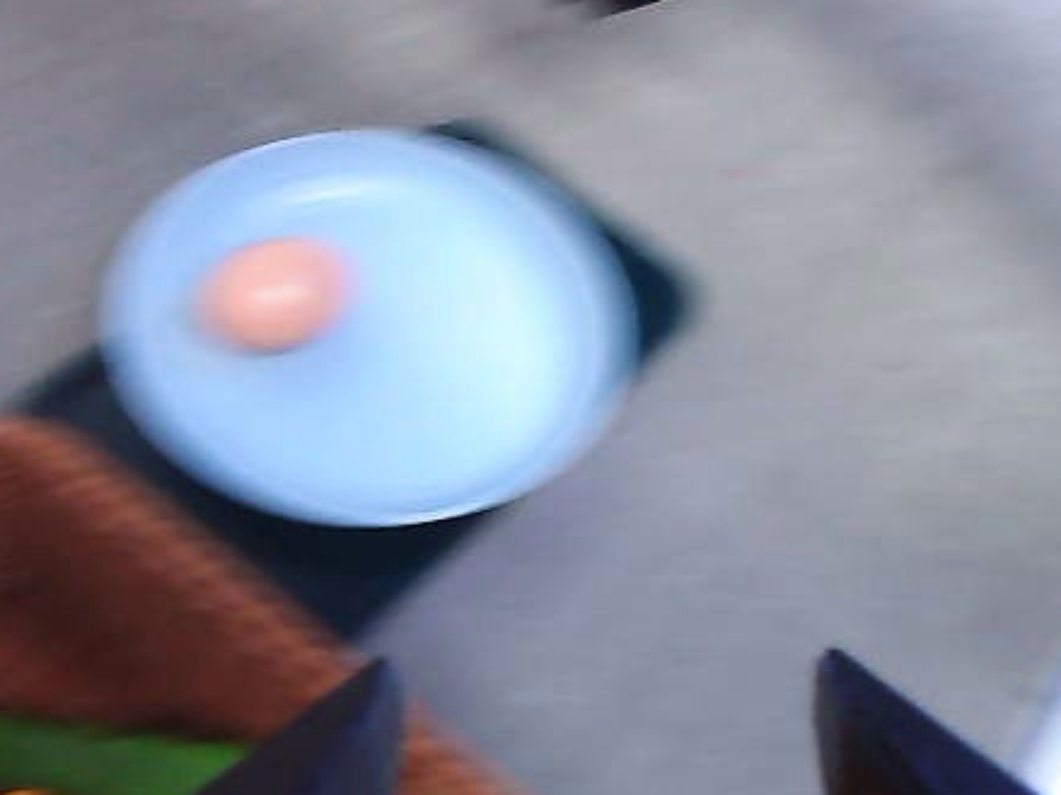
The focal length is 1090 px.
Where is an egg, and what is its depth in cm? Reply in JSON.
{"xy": [279, 288], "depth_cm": 47.4}
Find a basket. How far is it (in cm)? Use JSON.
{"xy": [30, 583], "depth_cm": 39.7}
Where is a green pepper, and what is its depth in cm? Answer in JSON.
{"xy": [134, 776], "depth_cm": 33.7}
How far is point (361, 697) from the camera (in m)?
0.113
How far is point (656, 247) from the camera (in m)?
0.543
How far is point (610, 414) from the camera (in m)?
0.486
